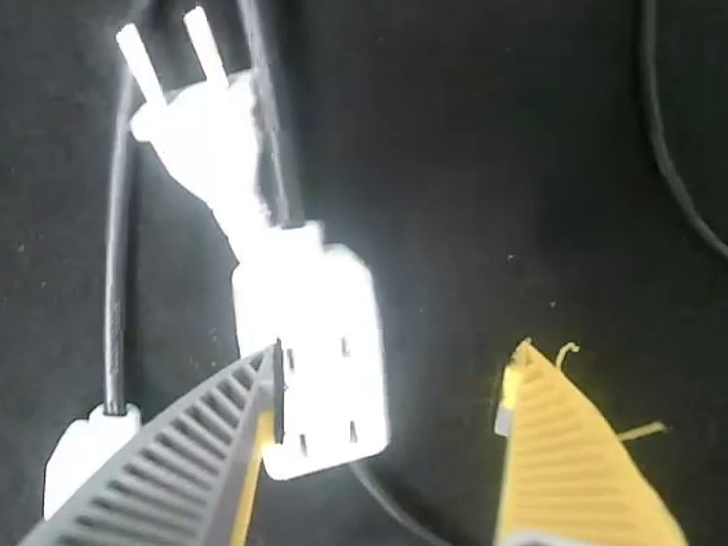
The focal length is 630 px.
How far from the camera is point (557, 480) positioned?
92mm

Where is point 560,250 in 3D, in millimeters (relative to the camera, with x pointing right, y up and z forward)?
(46, 5, 148)

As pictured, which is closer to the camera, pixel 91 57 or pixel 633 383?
pixel 91 57

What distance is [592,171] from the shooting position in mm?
140

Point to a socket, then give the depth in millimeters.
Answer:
(313,353), 145 millimeters

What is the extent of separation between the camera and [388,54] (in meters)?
0.127

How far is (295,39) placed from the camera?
4.91 inches

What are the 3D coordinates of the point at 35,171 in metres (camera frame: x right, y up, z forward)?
(-0.070, 0.022, 0.132)

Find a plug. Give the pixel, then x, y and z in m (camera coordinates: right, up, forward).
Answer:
(188, 112), at (-0.035, 0.032, 0.123)

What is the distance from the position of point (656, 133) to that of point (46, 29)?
0.415ft

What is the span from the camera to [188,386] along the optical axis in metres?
0.159

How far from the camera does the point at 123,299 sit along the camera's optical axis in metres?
0.145

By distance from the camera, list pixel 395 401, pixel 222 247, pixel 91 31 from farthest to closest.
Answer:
pixel 395 401 > pixel 222 247 > pixel 91 31

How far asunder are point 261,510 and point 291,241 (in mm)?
87

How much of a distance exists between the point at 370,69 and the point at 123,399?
100 mm

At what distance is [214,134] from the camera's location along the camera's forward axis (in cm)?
12.4

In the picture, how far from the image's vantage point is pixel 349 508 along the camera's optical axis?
0.588ft

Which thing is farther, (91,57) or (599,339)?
(599,339)

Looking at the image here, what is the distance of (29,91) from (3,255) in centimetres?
3.9
